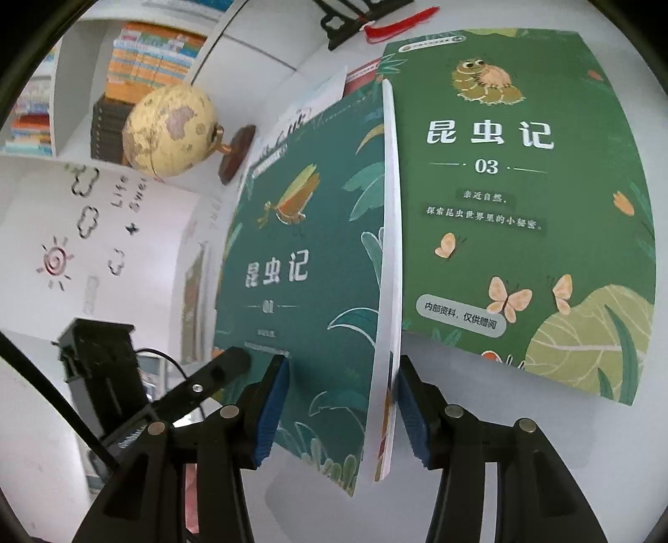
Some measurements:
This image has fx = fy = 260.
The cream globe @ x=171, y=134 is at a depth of 0.28 m.
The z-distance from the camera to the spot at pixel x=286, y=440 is 0.12 m.
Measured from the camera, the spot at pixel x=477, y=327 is 0.09 m away.
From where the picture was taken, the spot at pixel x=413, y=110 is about 0.11 m away.
